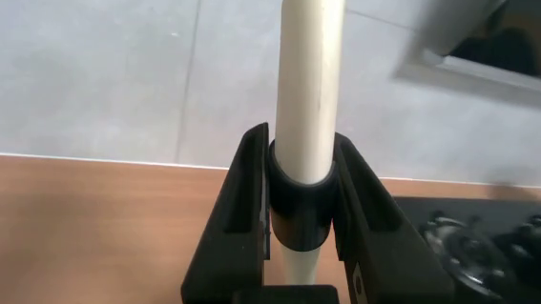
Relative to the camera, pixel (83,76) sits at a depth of 55.7 centimeters.
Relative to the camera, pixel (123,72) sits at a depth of 56.8 centimeters.
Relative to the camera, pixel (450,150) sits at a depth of 81.5 centimeters.
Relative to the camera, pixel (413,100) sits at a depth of 70.7 centimeters.
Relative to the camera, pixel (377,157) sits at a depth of 82.5 centimeters.
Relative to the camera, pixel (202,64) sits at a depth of 58.7 centimeters.
